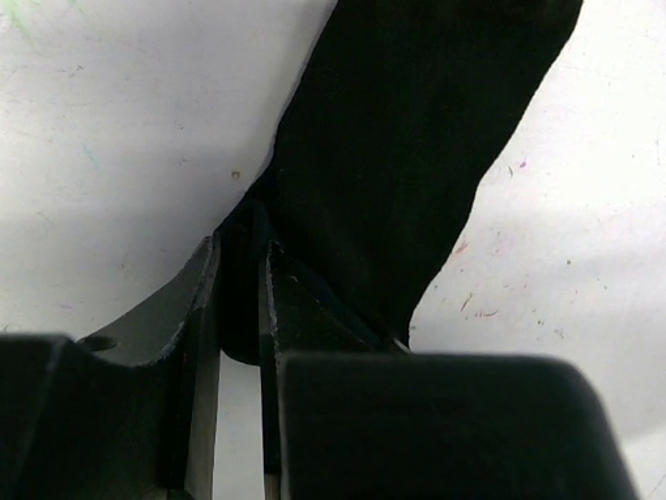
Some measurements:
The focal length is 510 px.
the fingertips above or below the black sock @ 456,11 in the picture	Below.
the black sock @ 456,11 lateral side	Right.
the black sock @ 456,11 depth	163 millimetres.
